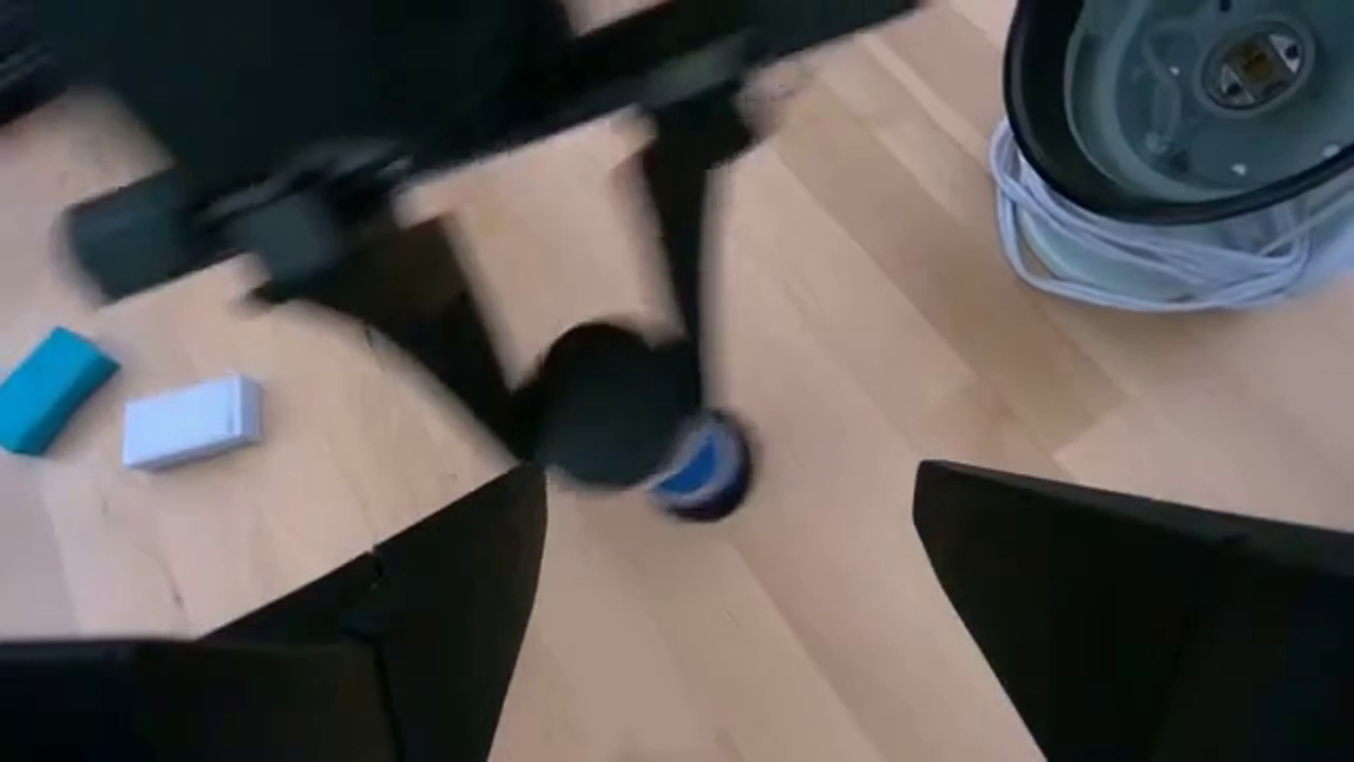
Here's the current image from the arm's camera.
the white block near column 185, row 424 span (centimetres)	7
